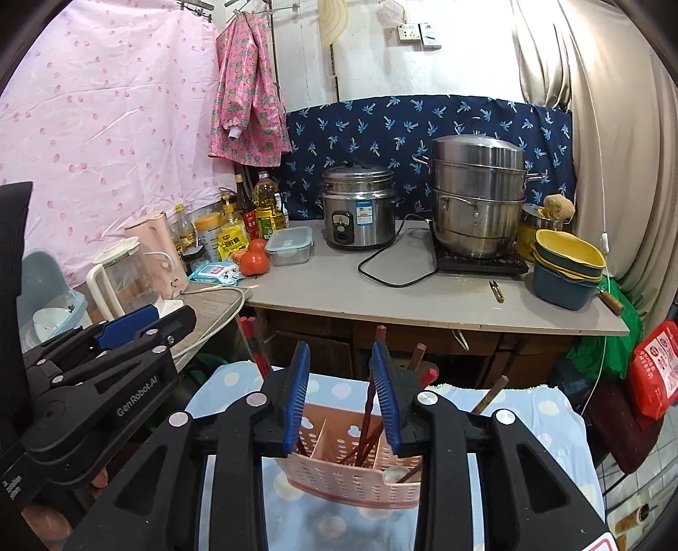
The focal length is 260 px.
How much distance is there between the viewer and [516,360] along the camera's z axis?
65.2 cm

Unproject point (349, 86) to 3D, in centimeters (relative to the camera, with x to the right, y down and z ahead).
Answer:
(3.6, -84.3, 88.2)

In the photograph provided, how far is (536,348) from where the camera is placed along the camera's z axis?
1.995ft

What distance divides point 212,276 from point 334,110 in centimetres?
76.0

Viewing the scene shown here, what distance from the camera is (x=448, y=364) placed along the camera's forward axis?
95.0 centimetres

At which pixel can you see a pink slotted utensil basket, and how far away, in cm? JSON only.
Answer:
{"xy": [348, 471], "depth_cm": 19.4}

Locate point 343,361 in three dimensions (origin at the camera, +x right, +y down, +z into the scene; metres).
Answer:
(0.010, 0.253, 0.843)

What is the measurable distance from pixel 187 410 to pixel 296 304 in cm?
35.4

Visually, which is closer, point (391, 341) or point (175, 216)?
point (391, 341)

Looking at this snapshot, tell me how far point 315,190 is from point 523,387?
1.159 meters

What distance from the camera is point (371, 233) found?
0.813m

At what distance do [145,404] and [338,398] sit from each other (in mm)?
392

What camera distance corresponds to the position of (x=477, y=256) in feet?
2.134

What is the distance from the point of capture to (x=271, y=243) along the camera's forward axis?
0.815m

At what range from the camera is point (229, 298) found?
0.623 meters

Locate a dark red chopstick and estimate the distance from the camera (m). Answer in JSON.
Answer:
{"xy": [368, 409], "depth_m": 0.237}

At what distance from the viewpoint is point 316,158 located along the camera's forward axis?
1.003 m

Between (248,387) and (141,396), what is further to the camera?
(248,387)

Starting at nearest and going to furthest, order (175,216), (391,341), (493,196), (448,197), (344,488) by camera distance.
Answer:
(344,488), (493,196), (448,197), (391,341), (175,216)
